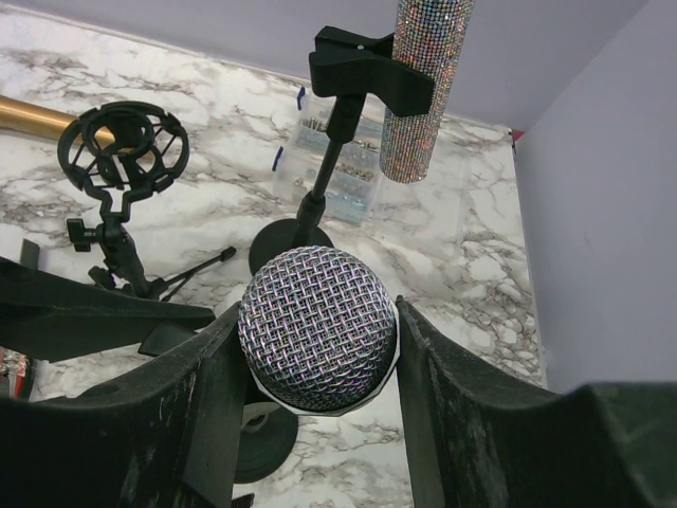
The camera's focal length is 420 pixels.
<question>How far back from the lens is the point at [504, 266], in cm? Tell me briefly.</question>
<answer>Maybe 60.5 cm.</answer>
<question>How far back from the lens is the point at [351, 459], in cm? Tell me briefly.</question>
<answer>Maybe 44.8 cm.</answer>
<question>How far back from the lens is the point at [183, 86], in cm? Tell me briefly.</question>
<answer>Maybe 59.9 cm.</answer>
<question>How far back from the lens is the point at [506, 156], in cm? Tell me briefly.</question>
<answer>Maybe 70.2 cm.</answer>
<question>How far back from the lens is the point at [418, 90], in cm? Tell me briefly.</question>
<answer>Maybe 24.5 cm.</answer>
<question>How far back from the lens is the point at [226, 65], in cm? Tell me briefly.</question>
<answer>Maybe 63.5 cm.</answer>
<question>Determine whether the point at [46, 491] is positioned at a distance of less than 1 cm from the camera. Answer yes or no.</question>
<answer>No.</answer>
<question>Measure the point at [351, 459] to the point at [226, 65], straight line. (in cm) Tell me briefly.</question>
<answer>About 57.9 cm apart.</answer>
